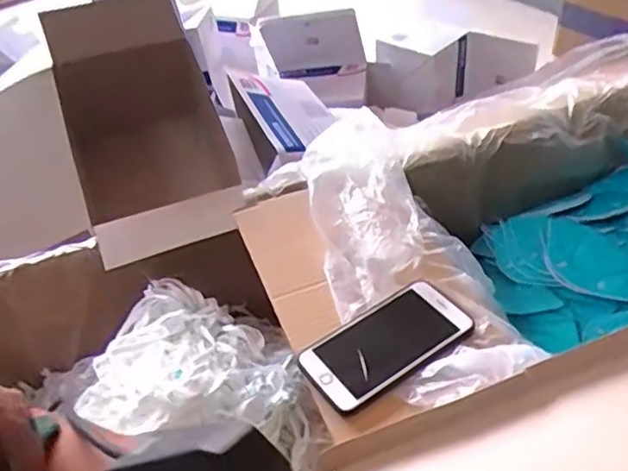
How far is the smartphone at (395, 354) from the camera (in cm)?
57.9
